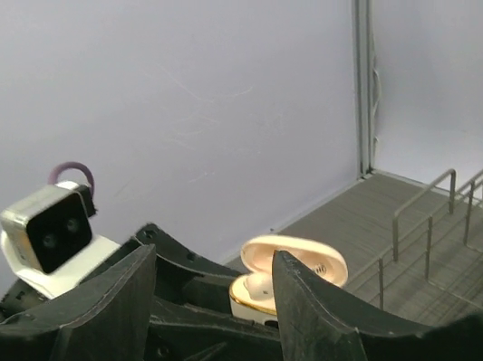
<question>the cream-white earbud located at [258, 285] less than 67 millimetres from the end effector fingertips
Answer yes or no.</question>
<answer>Yes</answer>
